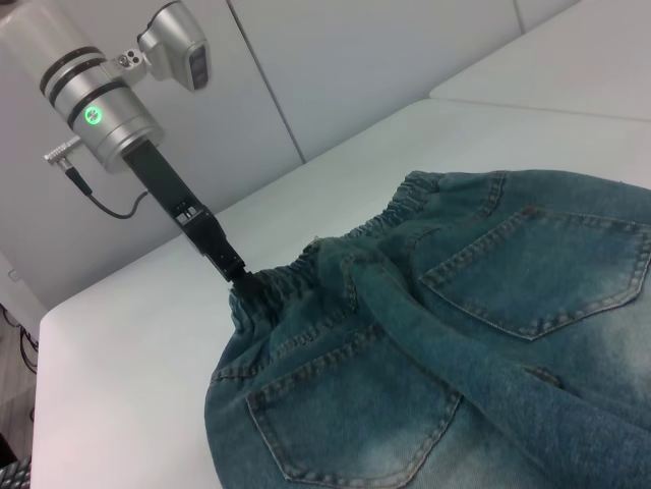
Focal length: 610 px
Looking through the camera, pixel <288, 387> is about 41.8 cm away.
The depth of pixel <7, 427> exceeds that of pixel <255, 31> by 119.2 cm.
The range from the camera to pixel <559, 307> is 37.8 cm.
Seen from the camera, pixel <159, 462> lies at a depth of 42.1 cm.
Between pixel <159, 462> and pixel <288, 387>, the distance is 10.1 cm.
